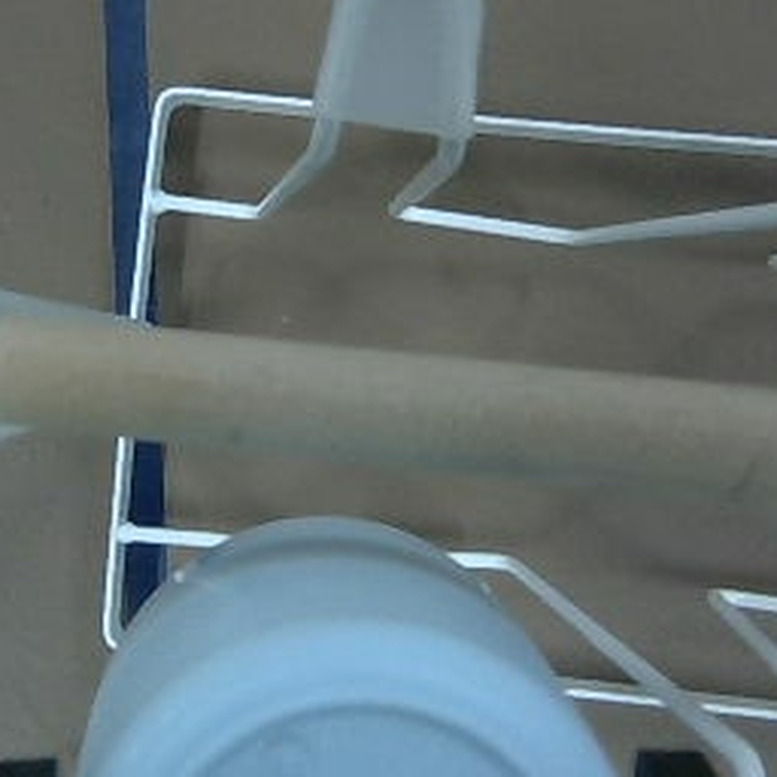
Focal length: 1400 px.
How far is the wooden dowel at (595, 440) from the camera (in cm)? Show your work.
Real size ~ 1.2 cm
Endpoints: (592, 477), (601, 374)
Size in the image = sqrt((601 - 592)**2 + (477 - 374)**2) = 103 px
Depth = focal length * real size / size in the image = 1400 * 1.2 / 103 = 16.3 cm
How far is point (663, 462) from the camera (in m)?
0.17
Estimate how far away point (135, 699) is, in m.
0.15
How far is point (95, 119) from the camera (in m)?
0.34
